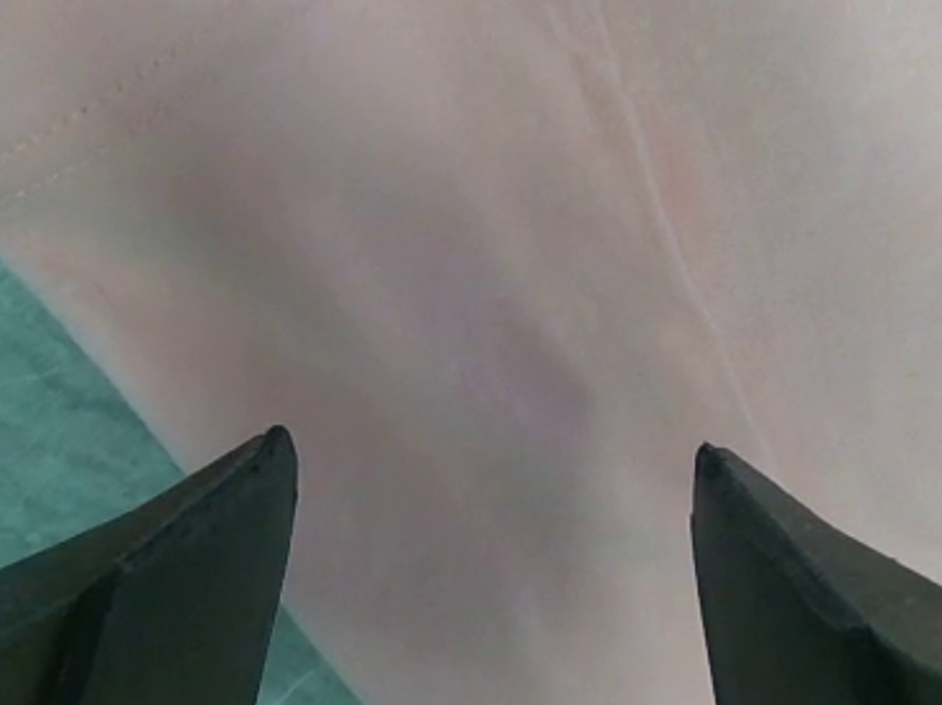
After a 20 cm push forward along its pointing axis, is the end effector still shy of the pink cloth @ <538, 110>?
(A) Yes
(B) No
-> (B) No
